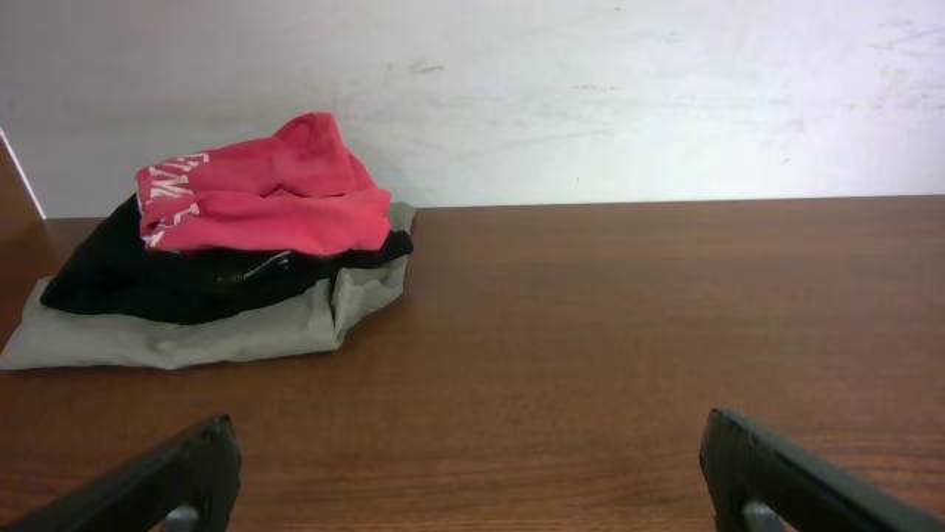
Direction to move the gripper sideways, away from the black garment @ (188, 288): right.
Keeping the gripper fixed, to line up with it the olive-grey garment @ (61, 339) would have to be pushed in this view to the right.
